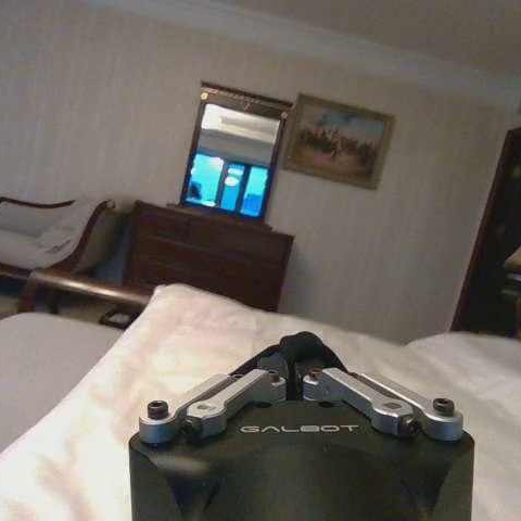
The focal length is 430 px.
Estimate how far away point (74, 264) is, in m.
2.727
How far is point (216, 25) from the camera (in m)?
3.225
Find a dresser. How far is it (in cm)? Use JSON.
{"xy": [233, 259], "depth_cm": 298.5}
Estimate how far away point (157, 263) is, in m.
2.976
